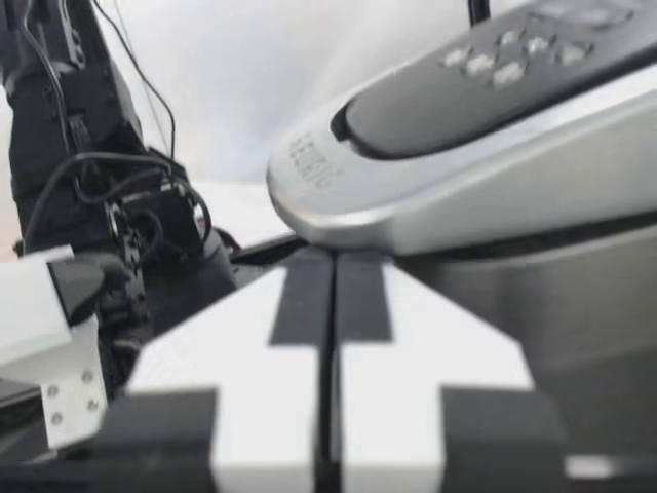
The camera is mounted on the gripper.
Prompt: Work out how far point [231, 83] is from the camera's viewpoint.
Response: 838 millimetres

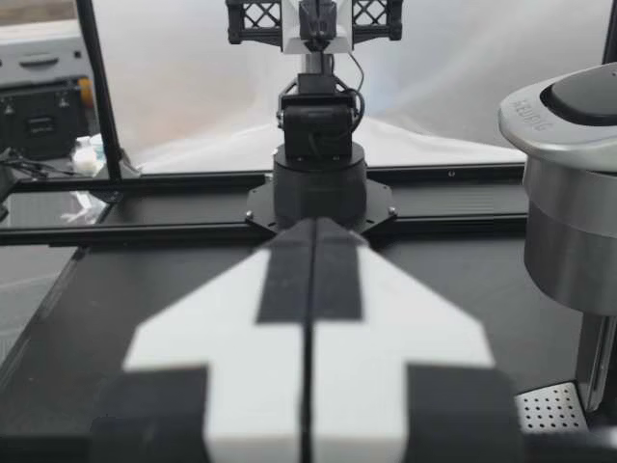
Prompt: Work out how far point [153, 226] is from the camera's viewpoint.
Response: 830 millimetres

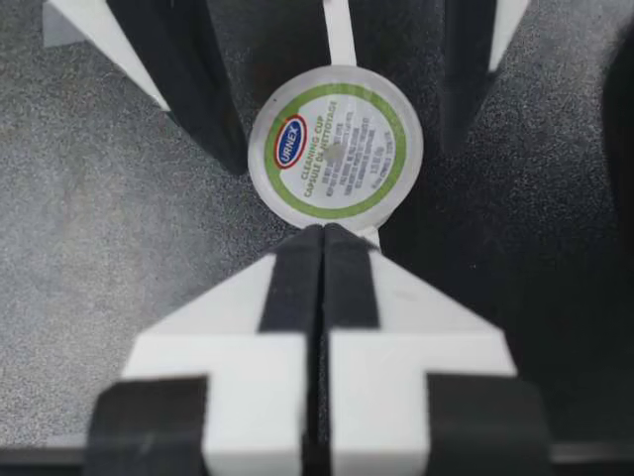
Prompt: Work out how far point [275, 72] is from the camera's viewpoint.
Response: 230 millimetres

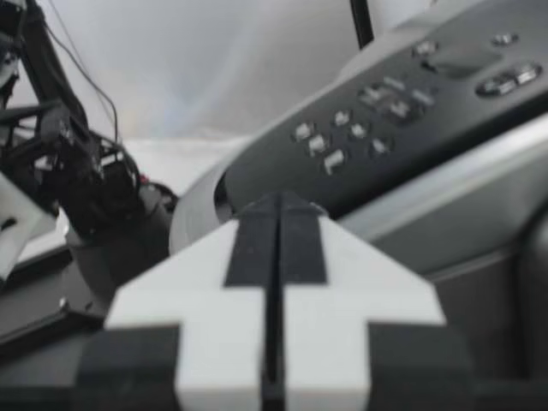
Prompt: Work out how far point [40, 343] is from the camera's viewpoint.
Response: 647 millimetres

